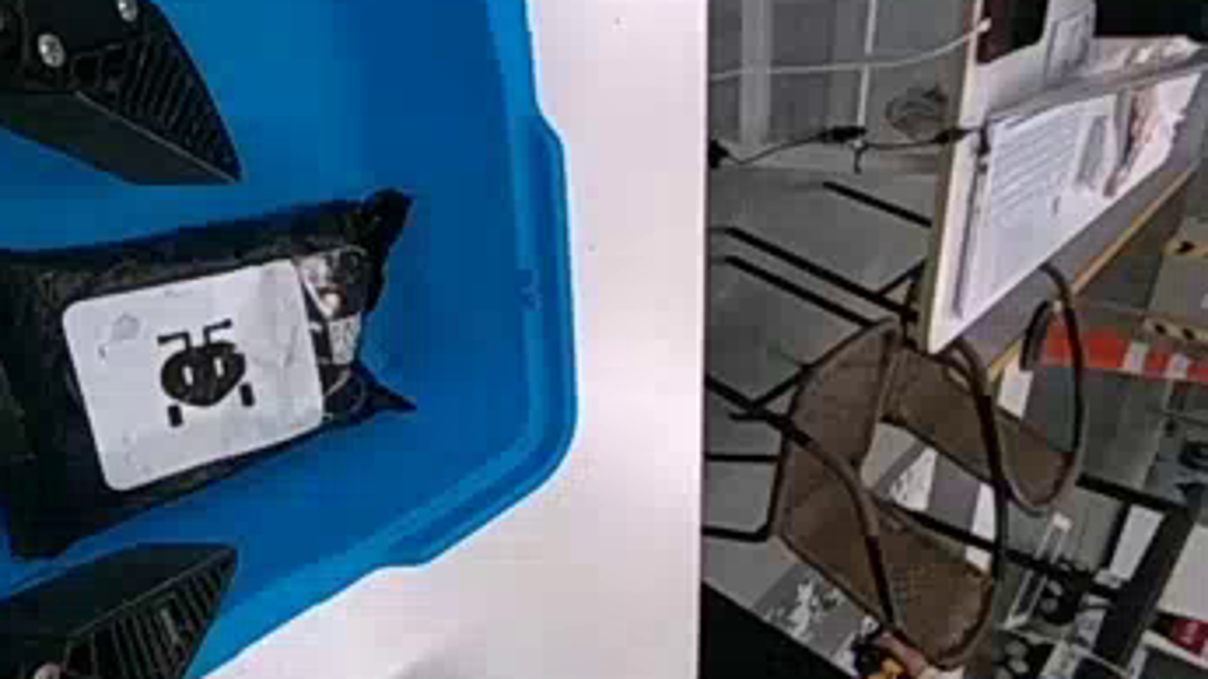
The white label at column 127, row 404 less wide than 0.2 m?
Yes
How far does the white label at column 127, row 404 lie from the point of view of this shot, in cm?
The camera is 20.6 cm from the white label at column 127, row 404.
